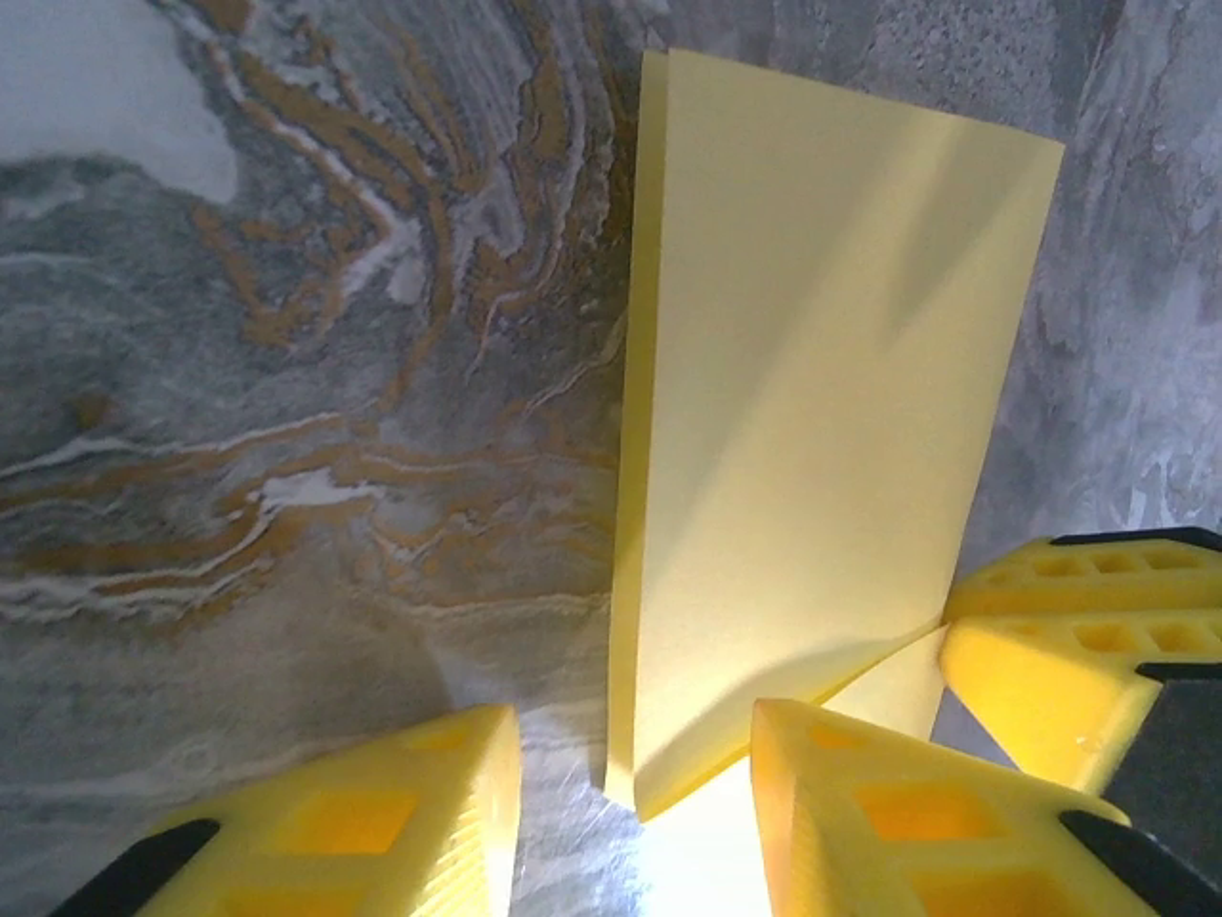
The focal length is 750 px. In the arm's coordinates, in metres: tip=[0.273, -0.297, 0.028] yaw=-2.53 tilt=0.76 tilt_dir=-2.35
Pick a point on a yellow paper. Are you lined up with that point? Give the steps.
Yellow paper: pixel (833, 239)
Going straight down, the gripper lands at: (564, 694)
Gap right in the picture ≈ 0.045 m
Gap up in the picture ≈ 0.059 m
Picture right, in the arm's axes = (cos(yaw), sin(yaw)) = (cos(-2.53), sin(-2.53)) = (-0.819, -0.574)
Picture up, in the arm's axes = (-sin(yaw), cos(yaw)) = (0.574, -0.819)
Move = gap right · picture right + gap up · picture up = 0.045 · (-0.819, -0.574) + 0.059 · (0.574, -0.819) = (-0.003, -0.074) m
New position = tip + move = (0.273, -0.297) + (-0.003, -0.074) = (0.270, -0.371) m
Distance to move = √((-0.003)² + (-0.074)²) = 0.074 m
Lined up (within 0.02 m)? 0.074 ≥ 0.02, so no
